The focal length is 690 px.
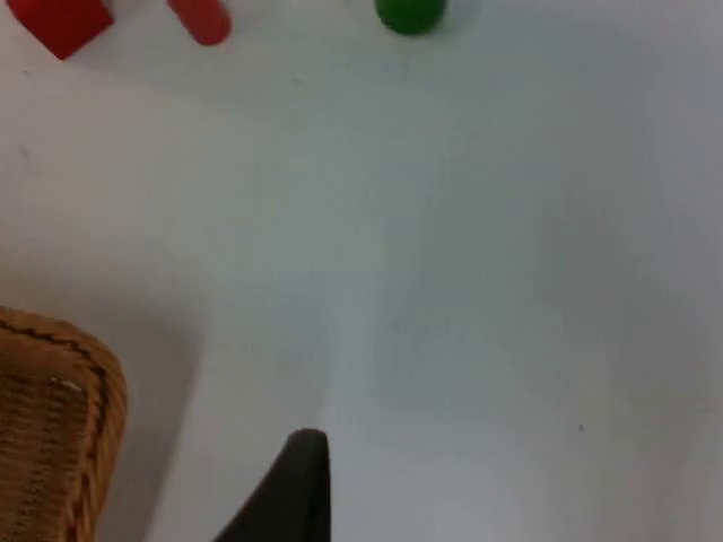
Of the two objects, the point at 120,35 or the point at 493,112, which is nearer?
the point at 493,112

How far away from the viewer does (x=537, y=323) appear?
38.4 centimetres

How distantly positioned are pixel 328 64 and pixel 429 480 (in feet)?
0.87

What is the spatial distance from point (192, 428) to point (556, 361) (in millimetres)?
210

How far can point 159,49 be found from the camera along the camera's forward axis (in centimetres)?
46.8

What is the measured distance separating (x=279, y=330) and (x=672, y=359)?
217 mm

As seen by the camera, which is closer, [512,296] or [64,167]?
[512,296]

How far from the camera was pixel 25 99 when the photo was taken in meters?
0.48

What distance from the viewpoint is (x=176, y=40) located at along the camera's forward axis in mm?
467

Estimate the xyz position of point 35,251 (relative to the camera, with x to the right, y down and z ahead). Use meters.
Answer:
(-0.210, -0.026, 0.449)

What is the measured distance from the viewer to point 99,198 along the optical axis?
0.45 m

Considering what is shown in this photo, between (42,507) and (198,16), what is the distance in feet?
1.00

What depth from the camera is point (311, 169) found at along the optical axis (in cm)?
42.9

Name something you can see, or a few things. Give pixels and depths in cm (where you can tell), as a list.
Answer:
- cylinder [201, 17]: 43.6 cm
- cube [60, 20]: 45.1 cm
- ball [409, 15]

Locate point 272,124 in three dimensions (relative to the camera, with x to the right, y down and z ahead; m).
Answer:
(-0.056, -0.106, 0.441)

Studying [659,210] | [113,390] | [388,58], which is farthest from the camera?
[388,58]

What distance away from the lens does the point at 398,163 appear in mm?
420

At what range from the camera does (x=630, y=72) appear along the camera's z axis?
409 mm
